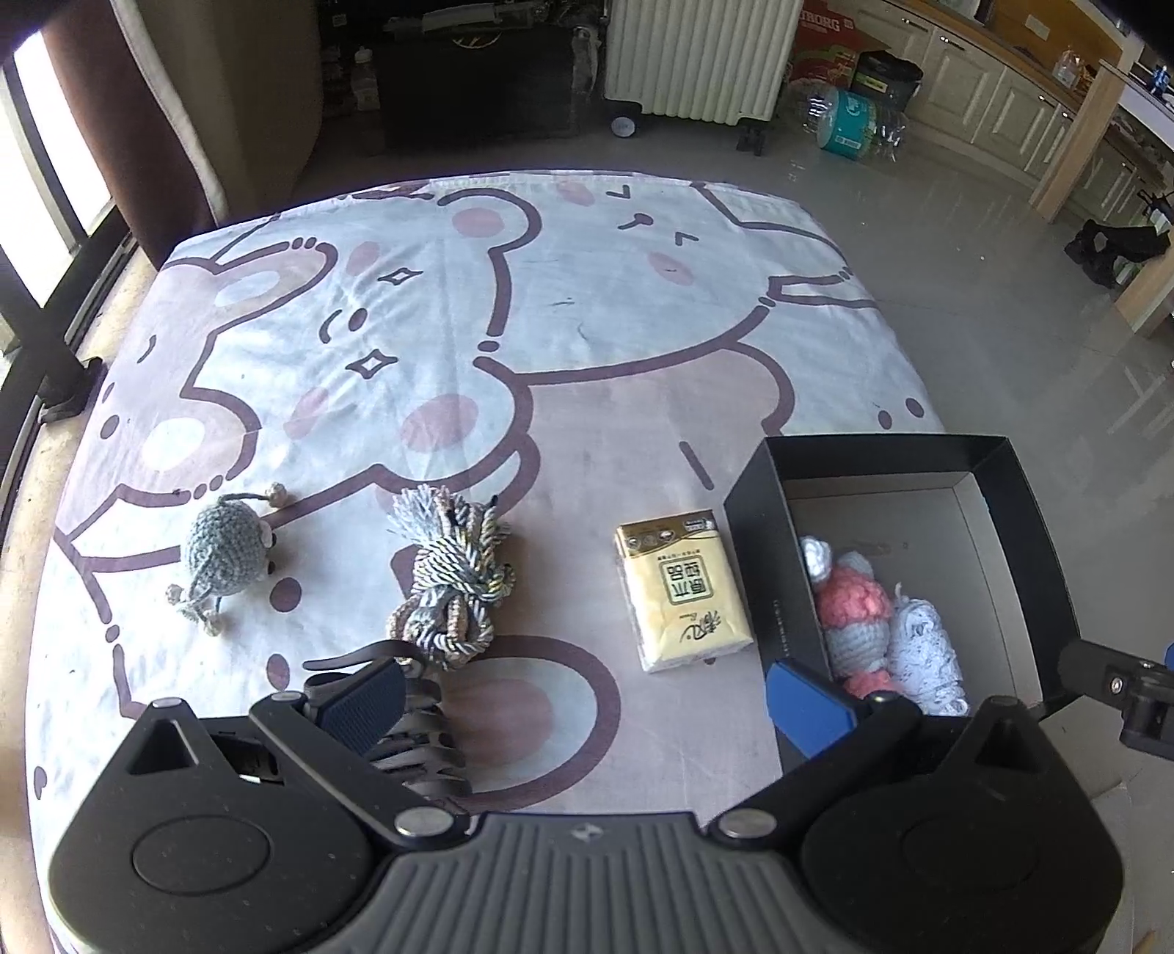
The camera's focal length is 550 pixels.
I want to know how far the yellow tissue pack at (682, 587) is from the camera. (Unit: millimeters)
270
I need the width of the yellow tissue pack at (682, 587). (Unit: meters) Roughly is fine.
0.06
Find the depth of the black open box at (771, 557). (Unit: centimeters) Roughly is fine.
26
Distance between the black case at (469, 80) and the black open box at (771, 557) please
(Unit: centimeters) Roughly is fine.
96
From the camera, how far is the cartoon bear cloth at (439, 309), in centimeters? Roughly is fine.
38
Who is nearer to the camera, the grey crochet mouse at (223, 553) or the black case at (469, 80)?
grey crochet mouse
